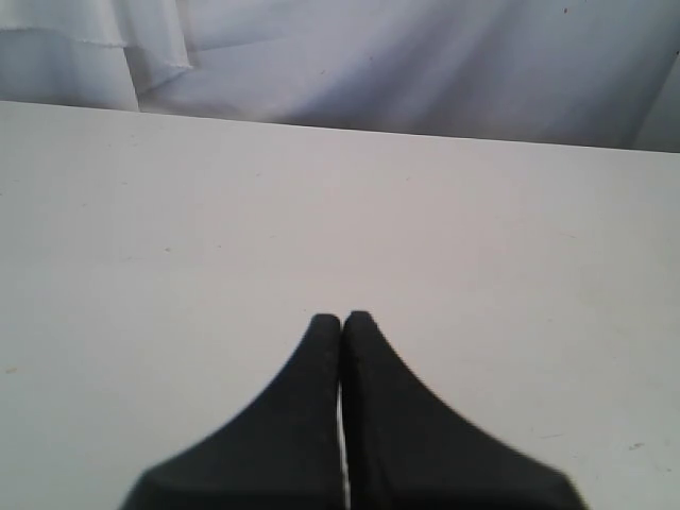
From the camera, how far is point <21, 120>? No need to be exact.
65 cm
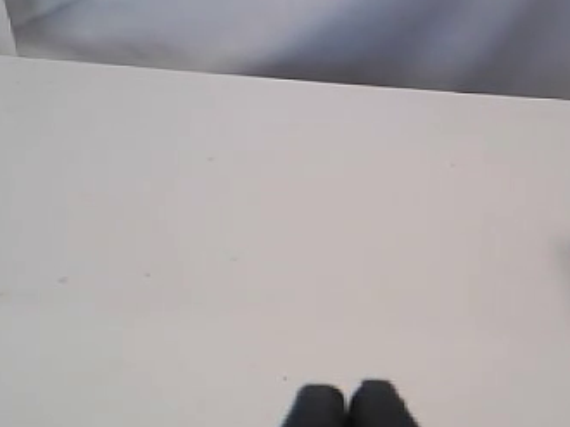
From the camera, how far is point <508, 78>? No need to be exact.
87 cm
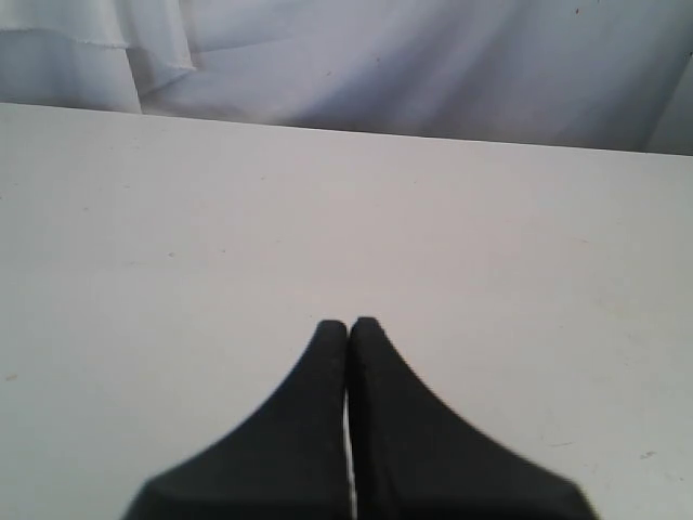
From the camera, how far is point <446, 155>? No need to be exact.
64 cm
